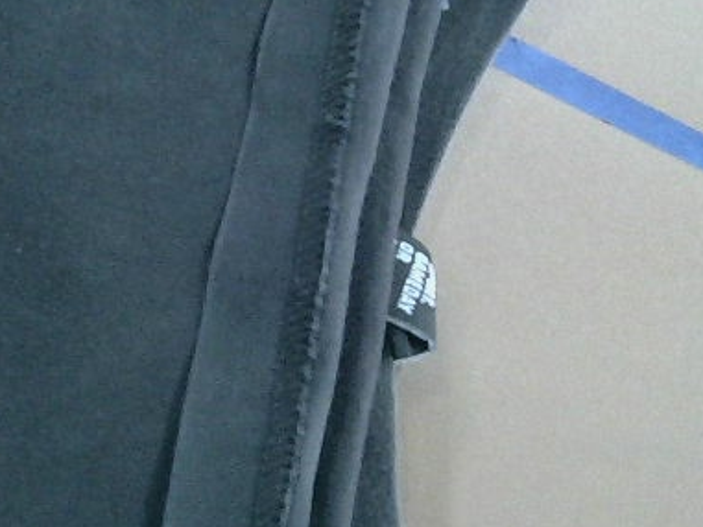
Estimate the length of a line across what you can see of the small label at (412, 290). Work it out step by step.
True size ≈ 2.6 cm
Edge pixels: (410, 356), (414, 239)
Size in pixels = √((414 - 410)² + (356 - 239)²) = 117 px
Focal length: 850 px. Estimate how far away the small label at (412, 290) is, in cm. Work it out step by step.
Depth = focal length · true size / size in pixels = 850 · 2.6 / 117 = 18.9 cm
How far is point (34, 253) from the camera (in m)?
0.163
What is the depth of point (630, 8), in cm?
22.7
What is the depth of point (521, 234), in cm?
20.7
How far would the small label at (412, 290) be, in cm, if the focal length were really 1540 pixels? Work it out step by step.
Depth = focal length · true size / size in pixels = 1540 · 2.6 / 117 = 34.2 cm
